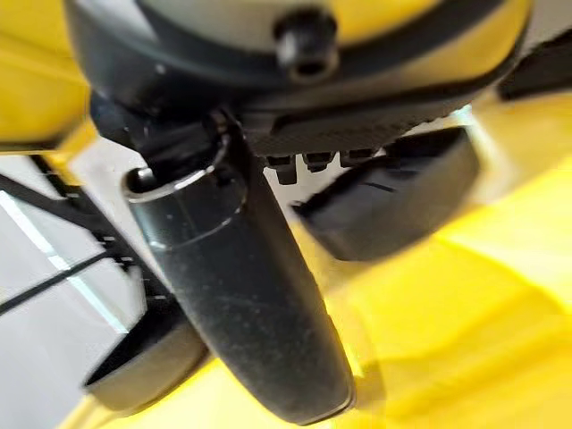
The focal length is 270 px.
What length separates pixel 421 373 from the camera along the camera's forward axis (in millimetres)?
101

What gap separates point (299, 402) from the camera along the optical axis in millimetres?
75

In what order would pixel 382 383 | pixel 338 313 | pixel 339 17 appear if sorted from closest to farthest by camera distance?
pixel 339 17
pixel 382 383
pixel 338 313

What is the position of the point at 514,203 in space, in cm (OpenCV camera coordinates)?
(12.6, -1.0, 14.7)

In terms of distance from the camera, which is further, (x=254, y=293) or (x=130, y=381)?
(x=130, y=381)

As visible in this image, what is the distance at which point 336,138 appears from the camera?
0.228ft

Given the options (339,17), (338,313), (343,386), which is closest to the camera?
(339,17)

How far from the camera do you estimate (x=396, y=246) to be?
0.17 m

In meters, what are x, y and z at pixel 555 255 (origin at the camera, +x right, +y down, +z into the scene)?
(0.110, 0.014, 0.107)

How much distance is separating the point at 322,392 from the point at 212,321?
4.0 centimetres

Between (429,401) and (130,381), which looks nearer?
(429,401)

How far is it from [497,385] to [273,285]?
0.08 meters

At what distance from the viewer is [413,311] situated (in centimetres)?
12.8

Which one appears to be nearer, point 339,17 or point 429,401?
point 339,17

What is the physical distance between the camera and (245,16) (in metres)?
0.04

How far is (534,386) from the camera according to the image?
7.8 centimetres

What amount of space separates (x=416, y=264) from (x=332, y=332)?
0.333ft

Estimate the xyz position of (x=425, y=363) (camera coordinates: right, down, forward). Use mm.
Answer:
(55, 55, 104)

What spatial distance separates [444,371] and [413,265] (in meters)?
0.07

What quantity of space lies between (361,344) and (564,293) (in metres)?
0.08

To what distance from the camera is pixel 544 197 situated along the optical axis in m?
0.14

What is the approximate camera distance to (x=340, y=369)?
0.08m

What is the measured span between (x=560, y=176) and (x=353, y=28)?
0.17 m
